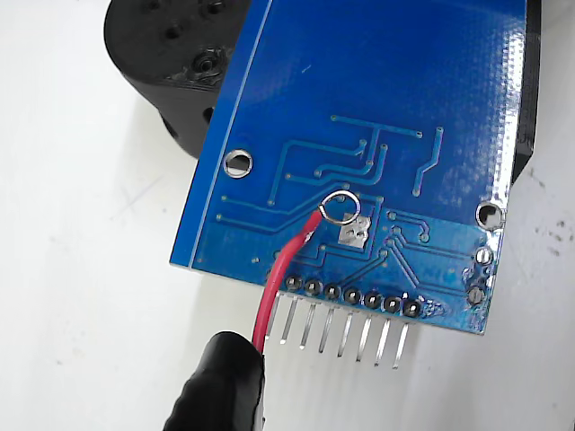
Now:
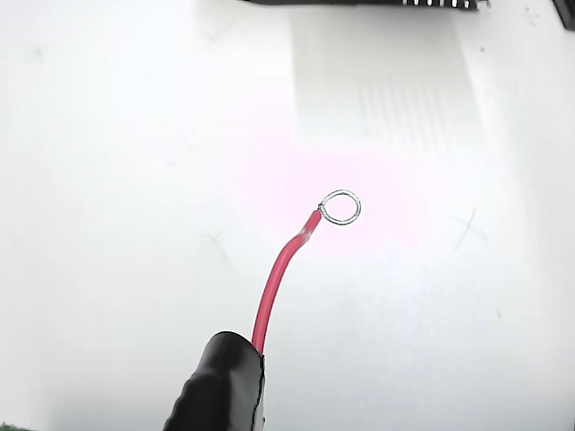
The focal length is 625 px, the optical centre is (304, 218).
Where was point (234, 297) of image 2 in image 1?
out of view
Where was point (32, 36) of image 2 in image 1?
out of view
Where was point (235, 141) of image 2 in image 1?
[124, 366]
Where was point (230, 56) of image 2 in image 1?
[145, 243]
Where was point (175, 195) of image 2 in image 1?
[62, 406]
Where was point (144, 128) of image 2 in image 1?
[45, 316]
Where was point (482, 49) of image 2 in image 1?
hidden
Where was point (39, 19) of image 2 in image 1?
out of view
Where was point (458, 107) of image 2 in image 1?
[391, 390]
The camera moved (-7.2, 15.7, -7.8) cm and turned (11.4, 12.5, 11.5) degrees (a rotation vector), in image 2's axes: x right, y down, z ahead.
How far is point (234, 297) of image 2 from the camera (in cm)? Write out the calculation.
Match in image 1: out of view, so can't triangulate
Depth by eye ≈ 24.6 cm
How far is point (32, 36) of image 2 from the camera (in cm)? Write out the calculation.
Match in image 1: out of view, so can't triangulate
Depth by eye ≈ 31.2 cm
